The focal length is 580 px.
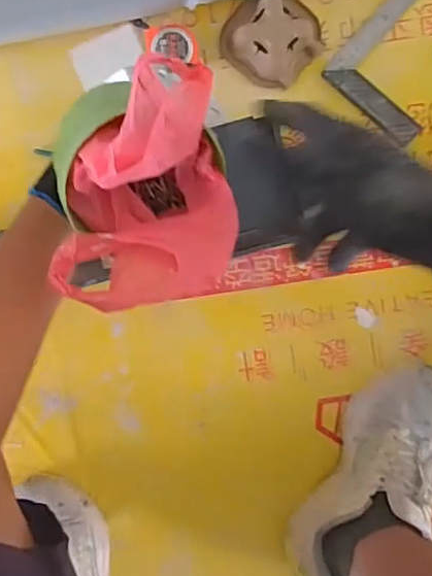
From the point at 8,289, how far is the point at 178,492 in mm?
450

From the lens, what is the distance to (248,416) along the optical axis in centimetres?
76.8

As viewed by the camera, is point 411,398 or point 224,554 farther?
point 224,554

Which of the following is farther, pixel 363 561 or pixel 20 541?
pixel 363 561

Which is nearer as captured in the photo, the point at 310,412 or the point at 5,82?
the point at 5,82

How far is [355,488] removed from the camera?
2.298 ft

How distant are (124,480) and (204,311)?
24.1 cm

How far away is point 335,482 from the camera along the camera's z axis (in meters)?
0.729

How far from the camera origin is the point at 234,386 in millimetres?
757

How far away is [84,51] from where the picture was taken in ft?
1.566

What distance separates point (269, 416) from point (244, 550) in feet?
0.588

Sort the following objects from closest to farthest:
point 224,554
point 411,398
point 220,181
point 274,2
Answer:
point 220,181 → point 274,2 → point 411,398 → point 224,554

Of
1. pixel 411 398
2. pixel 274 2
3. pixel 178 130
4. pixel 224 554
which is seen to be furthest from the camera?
pixel 224 554

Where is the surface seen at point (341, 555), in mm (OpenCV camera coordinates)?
(128, 277, 676)

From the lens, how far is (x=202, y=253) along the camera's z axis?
405 millimetres

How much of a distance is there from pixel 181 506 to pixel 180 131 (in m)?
0.566

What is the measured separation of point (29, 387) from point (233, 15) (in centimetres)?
52.3

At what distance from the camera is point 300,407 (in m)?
0.764

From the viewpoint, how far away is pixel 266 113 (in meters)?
0.465

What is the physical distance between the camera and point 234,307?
2.404 feet

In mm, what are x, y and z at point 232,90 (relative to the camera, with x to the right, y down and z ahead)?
(20, -241, 693)

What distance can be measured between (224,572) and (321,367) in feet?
0.967

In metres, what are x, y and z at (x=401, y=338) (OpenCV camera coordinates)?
(0.224, 0.058, 0.765)
